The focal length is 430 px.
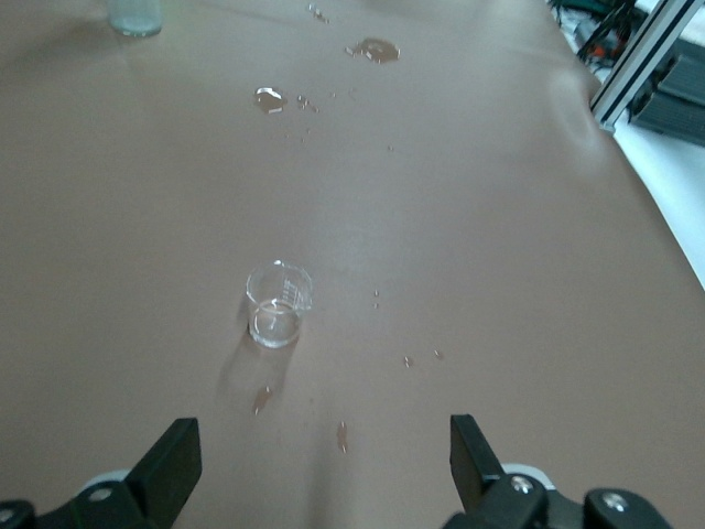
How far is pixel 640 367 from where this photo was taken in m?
0.41

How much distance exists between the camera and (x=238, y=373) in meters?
0.33

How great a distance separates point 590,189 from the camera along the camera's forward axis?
0.59 meters

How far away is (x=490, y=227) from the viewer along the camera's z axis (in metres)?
0.50

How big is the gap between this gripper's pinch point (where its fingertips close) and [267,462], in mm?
161

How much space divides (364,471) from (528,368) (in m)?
0.18

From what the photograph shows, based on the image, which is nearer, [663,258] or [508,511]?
[508,511]

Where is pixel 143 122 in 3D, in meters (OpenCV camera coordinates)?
(-0.250, -0.170, 0.500)

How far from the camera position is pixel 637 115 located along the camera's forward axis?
0.76m

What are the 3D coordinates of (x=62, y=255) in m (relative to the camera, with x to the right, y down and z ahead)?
(-0.255, -0.010, 0.367)

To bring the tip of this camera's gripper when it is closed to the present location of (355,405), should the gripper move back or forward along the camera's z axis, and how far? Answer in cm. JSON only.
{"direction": "forward", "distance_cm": 17.1}

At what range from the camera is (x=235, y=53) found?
64.5 centimetres

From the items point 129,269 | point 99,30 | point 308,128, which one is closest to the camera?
point 129,269

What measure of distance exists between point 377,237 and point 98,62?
0.45 metres

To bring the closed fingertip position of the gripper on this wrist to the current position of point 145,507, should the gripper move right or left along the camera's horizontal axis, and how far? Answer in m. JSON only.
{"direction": "left", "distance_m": 0.044}

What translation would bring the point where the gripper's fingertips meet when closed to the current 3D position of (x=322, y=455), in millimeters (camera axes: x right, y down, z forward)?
(-13, 77, 142)

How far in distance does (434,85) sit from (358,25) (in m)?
0.22

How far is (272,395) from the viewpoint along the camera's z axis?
0.33m

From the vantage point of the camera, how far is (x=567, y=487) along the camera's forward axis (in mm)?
325

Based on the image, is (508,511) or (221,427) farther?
(221,427)

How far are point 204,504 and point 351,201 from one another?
1.065ft

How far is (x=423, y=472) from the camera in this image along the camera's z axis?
31.2 cm

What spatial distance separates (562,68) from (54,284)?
0.94 metres

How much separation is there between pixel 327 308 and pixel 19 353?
236mm

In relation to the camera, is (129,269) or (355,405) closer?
(355,405)

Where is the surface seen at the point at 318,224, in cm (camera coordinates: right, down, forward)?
(-3.8, -4.4, 45.1)

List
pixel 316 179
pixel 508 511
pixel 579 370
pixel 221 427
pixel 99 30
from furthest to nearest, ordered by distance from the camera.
pixel 99 30 → pixel 316 179 → pixel 579 370 → pixel 221 427 → pixel 508 511
